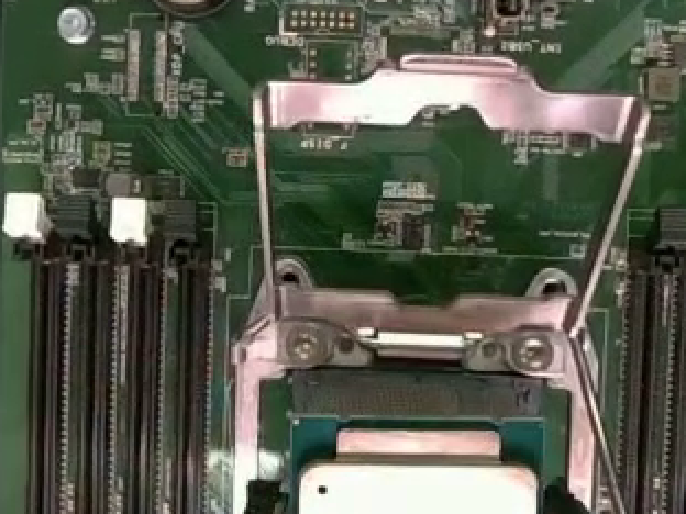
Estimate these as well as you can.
What's the distance from my viewpoint to point column 133, row 295?
A) 0.185 metres B) 0.046 metres C) 0.092 metres
A

Would you say point column 152, row 266 lies more than 0.07 metres from where the camera is?
A) Yes B) No
A

Please estimate how far point column 133, row 295 lies from point column 181, row 23.
A) 0.019 metres B) 0.033 metres C) 0.059 metres D) 0.011 metres
C

If I'm looking through this camera, how far away is point column 324, row 306?
A) 0.089 metres B) 0.182 metres
B

i need the depth for point column 18, row 135
A) 0.799 metres B) 0.304 metres C) 0.493 metres D) 0.187 metres
D

